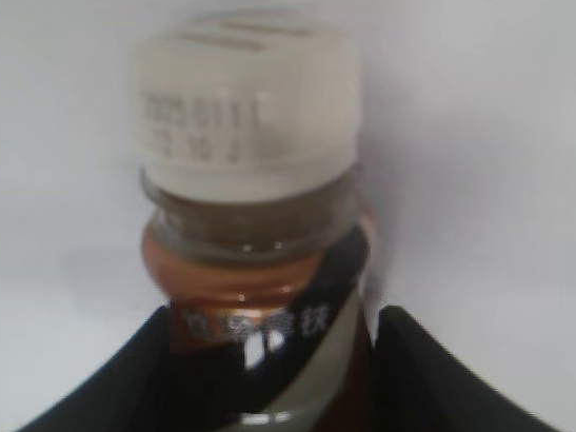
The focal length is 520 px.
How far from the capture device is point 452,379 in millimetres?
88

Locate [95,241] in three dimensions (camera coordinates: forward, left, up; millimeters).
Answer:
(118, 44, -6)

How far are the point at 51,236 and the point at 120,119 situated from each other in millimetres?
36

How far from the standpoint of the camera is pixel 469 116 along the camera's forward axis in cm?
10.1

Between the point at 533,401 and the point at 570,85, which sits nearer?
the point at 570,85

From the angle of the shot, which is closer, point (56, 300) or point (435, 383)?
point (435, 383)

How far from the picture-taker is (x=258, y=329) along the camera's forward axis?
0.227ft

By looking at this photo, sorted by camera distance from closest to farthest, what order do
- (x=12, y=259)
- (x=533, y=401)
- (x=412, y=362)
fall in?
(x=412, y=362)
(x=12, y=259)
(x=533, y=401)

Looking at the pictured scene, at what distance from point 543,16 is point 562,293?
6.9cm

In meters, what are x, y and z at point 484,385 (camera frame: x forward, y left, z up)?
(0.087, -0.032, -0.028)

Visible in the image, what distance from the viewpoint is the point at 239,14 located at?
0.089 meters

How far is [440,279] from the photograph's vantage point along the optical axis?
12.6 cm

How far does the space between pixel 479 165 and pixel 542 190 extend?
0.015 metres

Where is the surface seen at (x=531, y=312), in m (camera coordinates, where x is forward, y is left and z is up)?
(0.132, -0.060, -0.024)

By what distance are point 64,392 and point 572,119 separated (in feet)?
0.480

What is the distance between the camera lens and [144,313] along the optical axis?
5.18 inches

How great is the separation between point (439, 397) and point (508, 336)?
0.209 feet

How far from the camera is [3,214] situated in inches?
4.44

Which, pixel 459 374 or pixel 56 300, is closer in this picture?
pixel 459 374

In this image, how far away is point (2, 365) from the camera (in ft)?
0.468

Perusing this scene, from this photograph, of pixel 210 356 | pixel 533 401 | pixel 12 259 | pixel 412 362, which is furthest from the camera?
pixel 533 401

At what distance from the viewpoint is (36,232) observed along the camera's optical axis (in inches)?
4.56
